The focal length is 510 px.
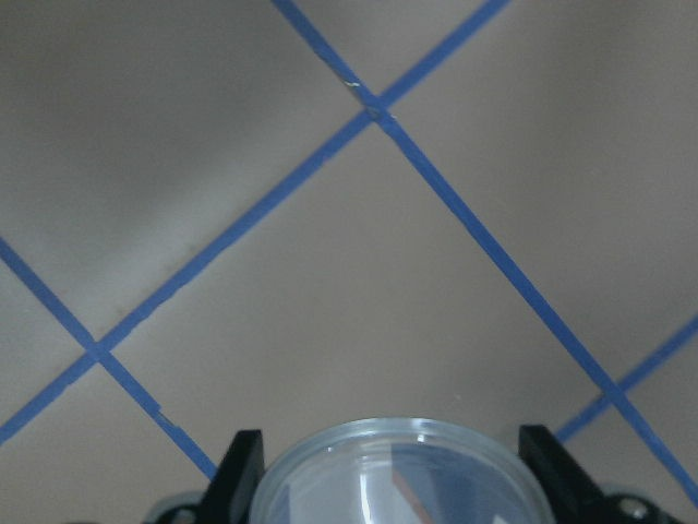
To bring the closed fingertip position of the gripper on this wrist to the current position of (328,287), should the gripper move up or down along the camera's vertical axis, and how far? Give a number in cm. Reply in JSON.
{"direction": "up", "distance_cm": 4.2}

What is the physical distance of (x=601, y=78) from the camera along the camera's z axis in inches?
12.54

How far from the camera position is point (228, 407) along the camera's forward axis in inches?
13.17

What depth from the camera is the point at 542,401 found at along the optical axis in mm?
338

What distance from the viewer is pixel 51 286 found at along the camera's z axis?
0.32 m

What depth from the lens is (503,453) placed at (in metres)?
0.19

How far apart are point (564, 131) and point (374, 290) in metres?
0.16

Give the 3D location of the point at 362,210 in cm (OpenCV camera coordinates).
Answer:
(0.8, -3.4, 32.4)

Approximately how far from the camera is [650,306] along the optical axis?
1.094ft

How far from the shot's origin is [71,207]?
32.0cm

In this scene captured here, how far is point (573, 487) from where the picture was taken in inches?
4.51

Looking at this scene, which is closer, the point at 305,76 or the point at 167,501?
the point at 305,76

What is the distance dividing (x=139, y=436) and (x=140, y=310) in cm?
8.4

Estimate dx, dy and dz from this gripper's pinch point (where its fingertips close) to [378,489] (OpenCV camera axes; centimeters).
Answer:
(-0.1, 3.4, 4.6)

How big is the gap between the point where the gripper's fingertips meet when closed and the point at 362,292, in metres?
0.17

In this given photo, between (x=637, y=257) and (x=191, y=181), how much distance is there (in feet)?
0.96

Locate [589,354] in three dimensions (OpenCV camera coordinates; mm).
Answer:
(159, 60, 336)

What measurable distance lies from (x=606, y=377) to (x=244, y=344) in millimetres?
241

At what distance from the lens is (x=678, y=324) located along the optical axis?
1.099ft

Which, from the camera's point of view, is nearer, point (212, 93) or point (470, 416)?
point (212, 93)

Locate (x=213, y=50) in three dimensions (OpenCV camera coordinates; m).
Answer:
(-0.085, -0.132, 0.312)

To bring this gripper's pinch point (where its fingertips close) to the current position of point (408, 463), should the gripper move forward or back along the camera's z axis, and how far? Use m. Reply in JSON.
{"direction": "forward", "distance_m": 0.052}

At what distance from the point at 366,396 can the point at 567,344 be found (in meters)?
0.14

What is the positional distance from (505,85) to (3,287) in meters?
0.34

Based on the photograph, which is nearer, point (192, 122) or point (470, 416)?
point (192, 122)
